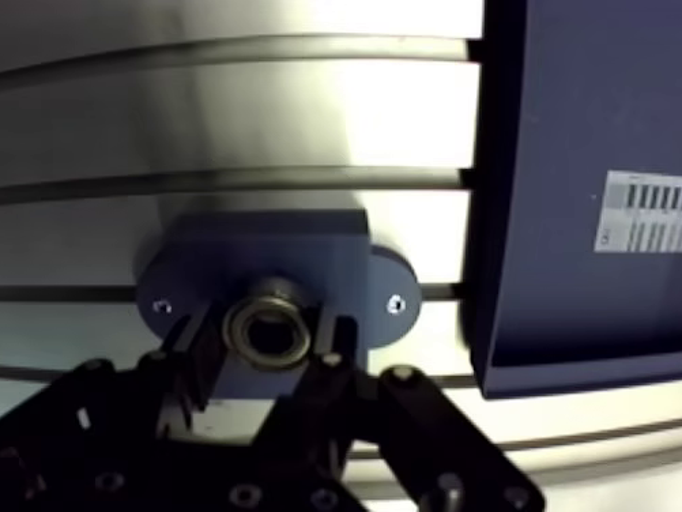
measured depth of pixel (236, 166)	193 mm
point-to-point distance pixel (445, 277)–pixel (144, 196)	127 mm
d(pixel (236, 166), pixel (365, 307))	71 mm
depth to pixel (365, 307)	190 mm
pixel (170, 30) camera distance	169 mm
